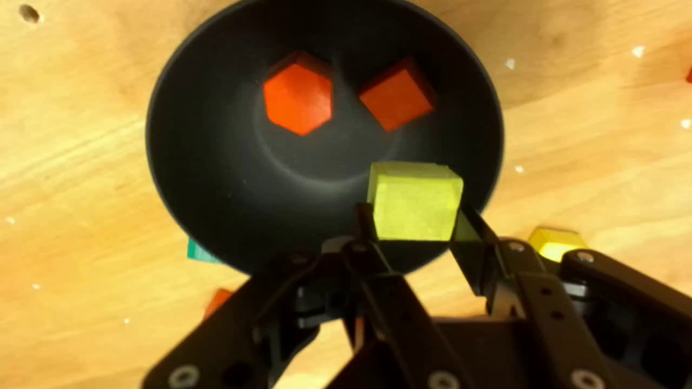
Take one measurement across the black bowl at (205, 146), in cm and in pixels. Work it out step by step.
True size: about 15.9 cm
Edge pixels: (149, 162), (486, 73)
Size in pixels = sqrt((486 - 149)^2 + (162 - 73)^2) = 349 px
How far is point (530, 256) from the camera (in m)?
0.122
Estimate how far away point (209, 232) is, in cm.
23.1
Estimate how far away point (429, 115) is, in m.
0.237
